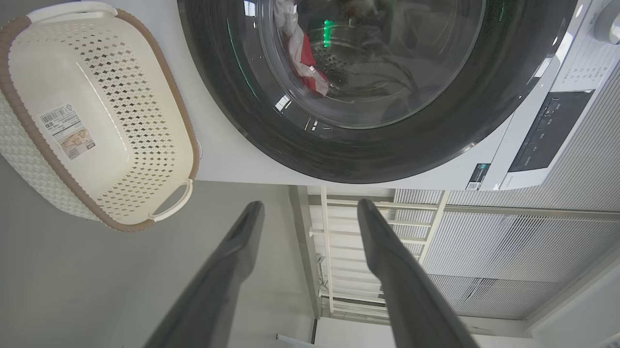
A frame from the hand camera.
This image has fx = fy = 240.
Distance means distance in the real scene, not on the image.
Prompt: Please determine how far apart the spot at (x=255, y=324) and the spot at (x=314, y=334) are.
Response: 196.1 cm

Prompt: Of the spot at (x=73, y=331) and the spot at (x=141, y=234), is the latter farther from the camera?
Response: yep

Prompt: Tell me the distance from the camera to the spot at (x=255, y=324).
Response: 116.1 cm

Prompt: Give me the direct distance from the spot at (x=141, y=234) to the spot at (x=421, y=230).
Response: 185.9 cm

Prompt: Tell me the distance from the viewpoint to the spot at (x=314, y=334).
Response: 277.3 cm

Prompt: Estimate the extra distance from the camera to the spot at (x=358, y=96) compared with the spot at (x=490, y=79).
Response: 11.5 cm

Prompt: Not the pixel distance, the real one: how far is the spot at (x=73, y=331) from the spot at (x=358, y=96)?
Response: 65.2 cm

